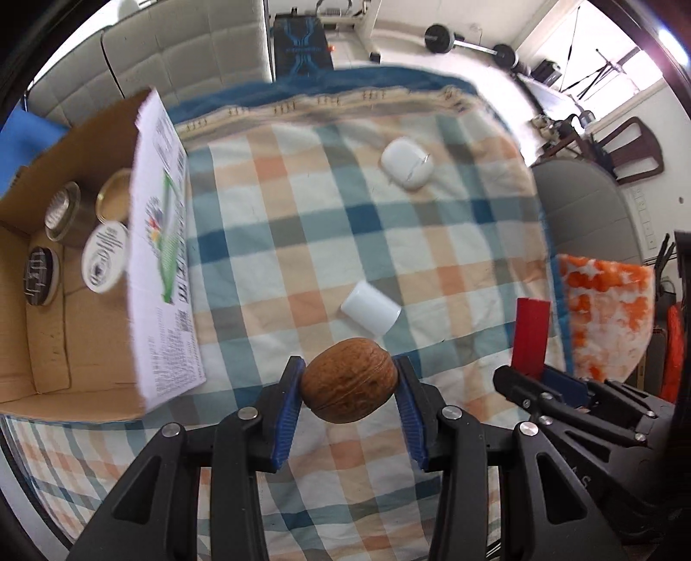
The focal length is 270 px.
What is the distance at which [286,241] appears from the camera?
236 mm

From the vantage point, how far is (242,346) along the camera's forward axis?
0.716ft

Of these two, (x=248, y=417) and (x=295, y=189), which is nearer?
(x=248, y=417)

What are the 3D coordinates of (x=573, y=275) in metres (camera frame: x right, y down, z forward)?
(0.336, -0.026, 0.284)

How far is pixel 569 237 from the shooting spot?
281 millimetres

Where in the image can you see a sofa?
(173, 48)

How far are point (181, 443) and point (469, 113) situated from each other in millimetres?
355

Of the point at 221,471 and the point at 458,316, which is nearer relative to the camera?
the point at 221,471

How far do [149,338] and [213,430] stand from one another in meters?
0.102

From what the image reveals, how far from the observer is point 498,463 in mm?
61

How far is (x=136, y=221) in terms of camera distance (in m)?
0.125

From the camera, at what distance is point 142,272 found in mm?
132

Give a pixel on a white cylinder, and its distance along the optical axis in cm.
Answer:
(370,313), 21.8 cm

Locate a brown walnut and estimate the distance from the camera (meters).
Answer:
(350, 386), 0.097 meters

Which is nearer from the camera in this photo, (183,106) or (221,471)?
(221,471)

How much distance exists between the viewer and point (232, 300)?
22.2 cm

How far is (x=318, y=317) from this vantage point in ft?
0.762

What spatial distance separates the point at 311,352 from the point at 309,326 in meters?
0.023

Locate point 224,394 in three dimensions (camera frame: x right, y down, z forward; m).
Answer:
(-0.110, 0.092, 0.209)

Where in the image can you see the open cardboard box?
[39, 345]

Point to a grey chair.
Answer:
(583, 207)

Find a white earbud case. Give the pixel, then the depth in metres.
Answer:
[407, 163], 0.241 metres

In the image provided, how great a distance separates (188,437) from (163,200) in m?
0.192
